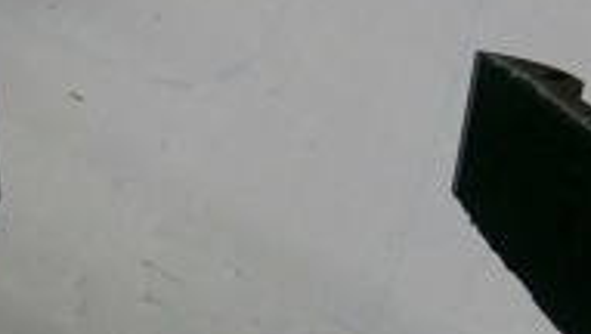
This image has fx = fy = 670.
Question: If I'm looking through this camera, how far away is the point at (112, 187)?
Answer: about 198 millimetres

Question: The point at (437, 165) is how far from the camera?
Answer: about 244 millimetres

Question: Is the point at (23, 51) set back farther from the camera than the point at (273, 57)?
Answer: no

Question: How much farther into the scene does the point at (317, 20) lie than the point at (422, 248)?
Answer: about 56 millimetres

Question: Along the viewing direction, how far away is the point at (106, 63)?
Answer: about 228 millimetres

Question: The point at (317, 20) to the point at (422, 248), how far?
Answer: about 106 millimetres

